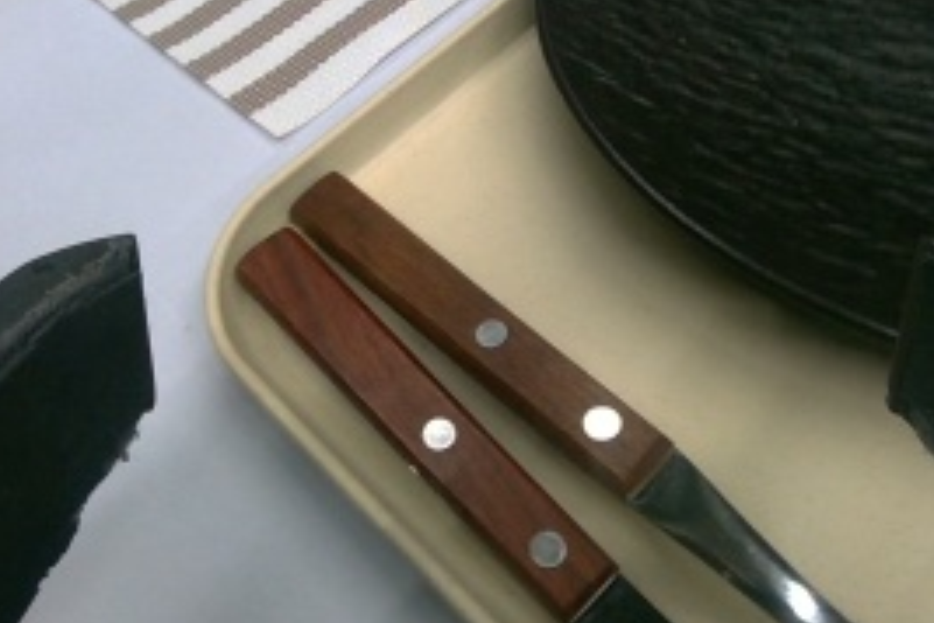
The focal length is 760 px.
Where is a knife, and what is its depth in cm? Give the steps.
Position in the image: (473, 327)
Opposite edges: (553, 443), (599, 386)
Apparent span = √((599 − 553)² + (443 − 386)²) = 73 px
Real span ≈ 1.3 cm
Distance = focal length × real span ÷ apparent span = 760 × 1.3 ÷ 73 = 13.5 cm
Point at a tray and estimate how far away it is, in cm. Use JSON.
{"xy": [463, 148], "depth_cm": 19.2}
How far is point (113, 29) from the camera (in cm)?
24.7
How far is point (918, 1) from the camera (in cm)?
18.8
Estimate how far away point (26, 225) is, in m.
0.20
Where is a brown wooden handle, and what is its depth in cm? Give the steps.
Position in the image: (519, 365)
Opposite edges: (459, 357), (501, 306)
Apparent span = √((501 − 459)² + (357 − 306)²) = 66 px
Real span ≈ 1.3 cm
Distance = focal length × real span ÷ apparent span = 760 × 1.3 ÷ 66 = 15.0 cm
